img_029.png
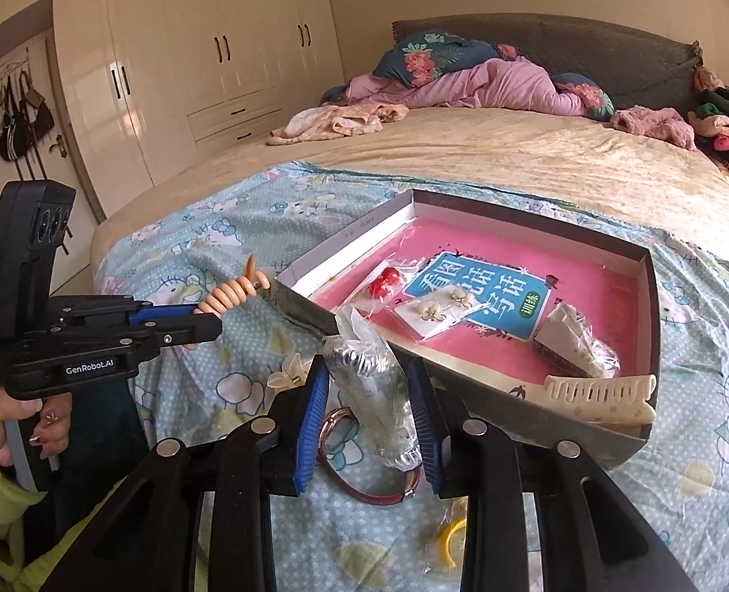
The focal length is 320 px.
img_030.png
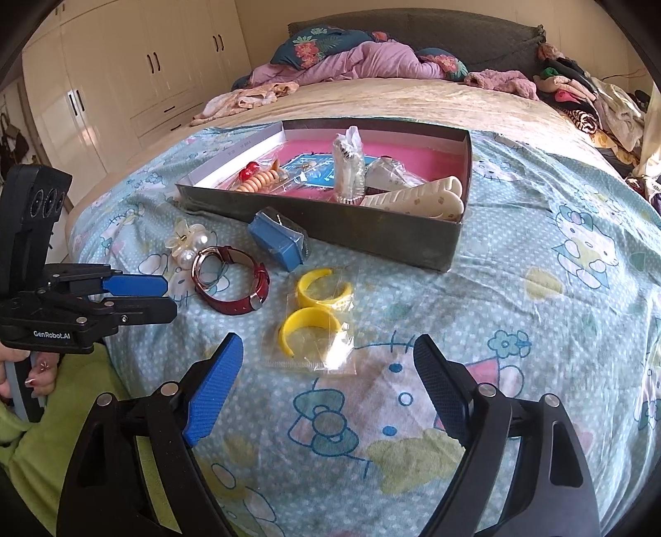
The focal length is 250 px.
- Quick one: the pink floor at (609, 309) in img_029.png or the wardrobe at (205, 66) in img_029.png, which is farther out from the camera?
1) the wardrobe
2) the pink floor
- 1) the wardrobe
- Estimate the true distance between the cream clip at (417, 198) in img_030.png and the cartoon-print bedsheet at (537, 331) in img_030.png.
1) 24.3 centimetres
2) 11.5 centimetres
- 2) 11.5 centimetres
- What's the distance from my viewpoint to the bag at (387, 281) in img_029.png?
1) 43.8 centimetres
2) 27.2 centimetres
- 2) 27.2 centimetres
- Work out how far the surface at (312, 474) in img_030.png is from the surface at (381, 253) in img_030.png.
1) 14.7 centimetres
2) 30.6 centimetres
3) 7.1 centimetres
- 1) 14.7 centimetres
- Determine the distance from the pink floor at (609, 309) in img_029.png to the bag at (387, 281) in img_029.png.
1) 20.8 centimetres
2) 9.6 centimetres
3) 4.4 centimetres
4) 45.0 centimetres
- 1) 20.8 centimetres
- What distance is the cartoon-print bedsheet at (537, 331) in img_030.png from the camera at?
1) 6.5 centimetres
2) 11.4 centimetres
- 2) 11.4 centimetres
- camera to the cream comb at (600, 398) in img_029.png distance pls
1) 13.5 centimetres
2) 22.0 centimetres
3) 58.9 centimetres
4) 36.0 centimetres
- 1) 13.5 centimetres
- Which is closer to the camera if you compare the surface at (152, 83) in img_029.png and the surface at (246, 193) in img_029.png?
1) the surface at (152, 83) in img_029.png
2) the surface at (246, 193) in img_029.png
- 2) the surface at (246, 193) in img_029.png
